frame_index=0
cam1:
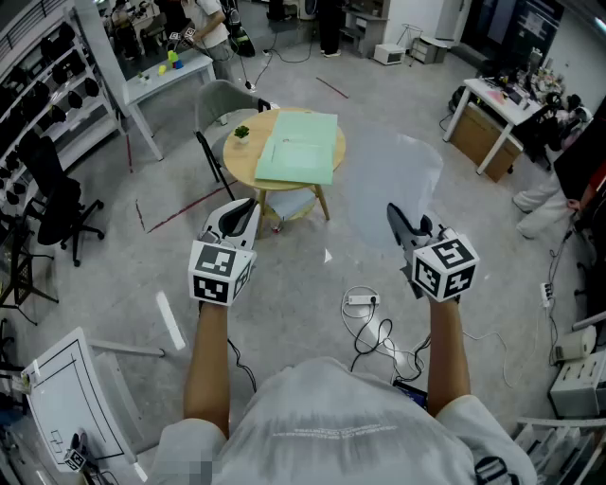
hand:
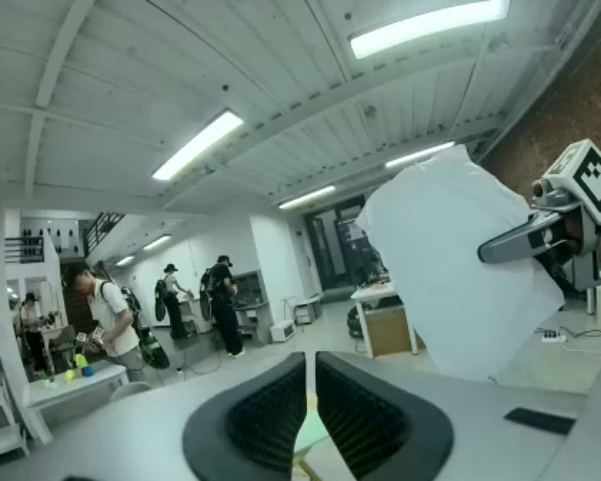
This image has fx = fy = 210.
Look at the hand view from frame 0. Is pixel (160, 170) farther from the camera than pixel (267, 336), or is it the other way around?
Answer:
Pixel (267, 336)
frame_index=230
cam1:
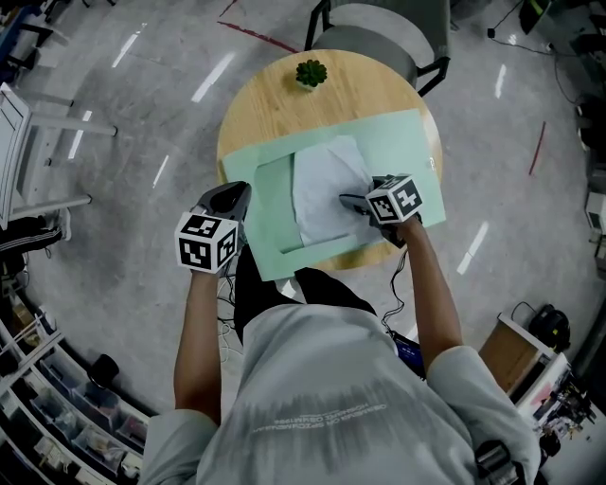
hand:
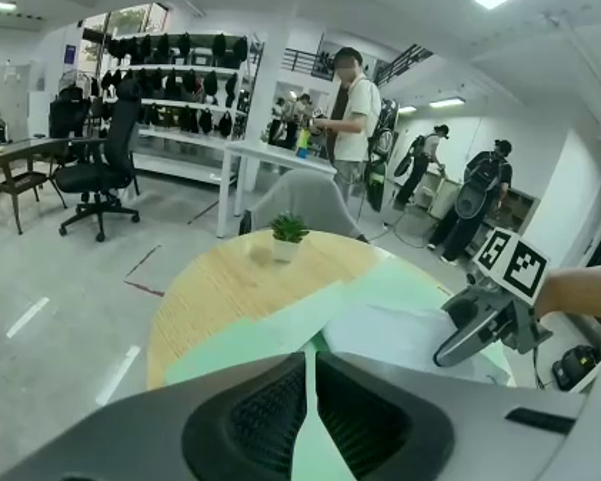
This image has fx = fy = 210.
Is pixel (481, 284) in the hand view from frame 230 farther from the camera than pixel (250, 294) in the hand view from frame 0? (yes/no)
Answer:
No
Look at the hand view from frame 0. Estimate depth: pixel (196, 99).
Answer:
1.67 metres
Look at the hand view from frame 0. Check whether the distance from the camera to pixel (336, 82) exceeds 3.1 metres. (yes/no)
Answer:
No
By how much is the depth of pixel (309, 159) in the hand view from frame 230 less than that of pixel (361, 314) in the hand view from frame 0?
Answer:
0.59 metres
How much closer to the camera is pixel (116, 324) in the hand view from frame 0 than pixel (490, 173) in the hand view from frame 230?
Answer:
0.72 metres
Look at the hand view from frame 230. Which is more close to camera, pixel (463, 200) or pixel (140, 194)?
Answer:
Pixel (140, 194)
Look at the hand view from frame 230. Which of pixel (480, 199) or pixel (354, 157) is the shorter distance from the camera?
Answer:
Pixel (354, 157)
